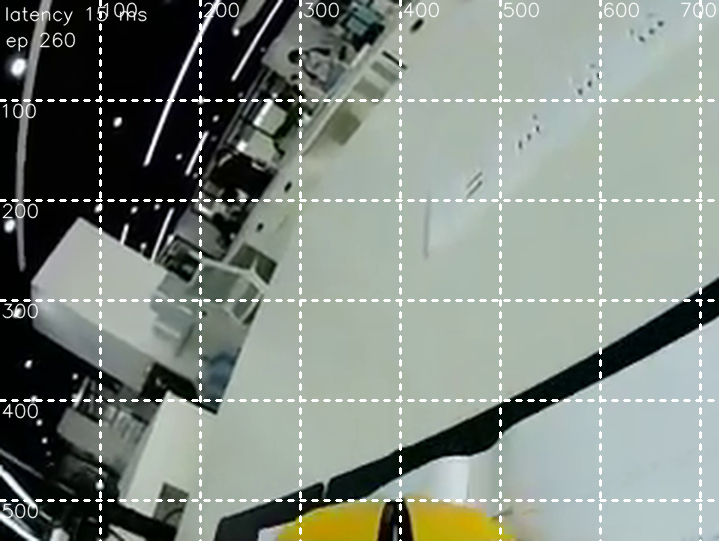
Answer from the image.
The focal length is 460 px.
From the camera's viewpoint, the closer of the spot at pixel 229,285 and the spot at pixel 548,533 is the spot at pixel 548,533.
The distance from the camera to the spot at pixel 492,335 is 0.162 m.
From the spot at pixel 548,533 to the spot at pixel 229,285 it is 3.182 m.
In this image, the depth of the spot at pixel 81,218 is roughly 4.352 m.
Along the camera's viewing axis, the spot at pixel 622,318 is 0.111 m out.
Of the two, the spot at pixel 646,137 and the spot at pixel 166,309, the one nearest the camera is the spot at pixel 646,137.
